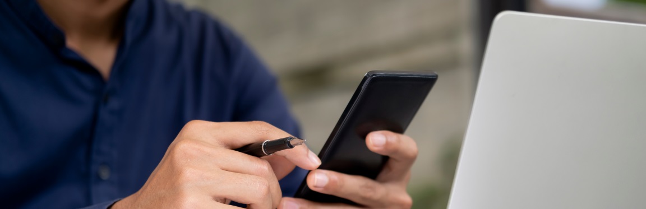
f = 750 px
* **depth reading for the black pen:** 581 mm
* **farther object (the surface at (78, 18) | the black smartphone):** the surface at (78, 18)
* **the surface at (138, 49) behind the surface at (542, 55) (depth):** 389 mm
